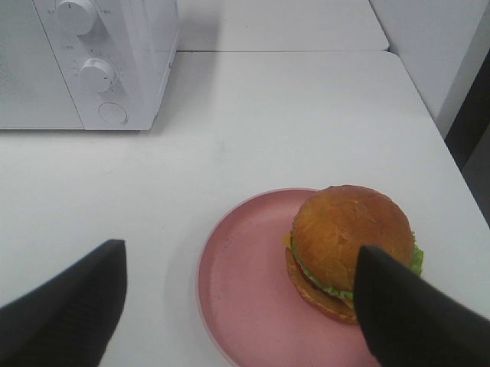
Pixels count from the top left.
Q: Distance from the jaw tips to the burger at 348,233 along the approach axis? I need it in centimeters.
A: 16.0
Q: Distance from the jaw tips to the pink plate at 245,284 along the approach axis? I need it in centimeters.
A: 20.7
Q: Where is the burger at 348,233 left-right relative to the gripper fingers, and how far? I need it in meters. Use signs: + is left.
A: -0.084
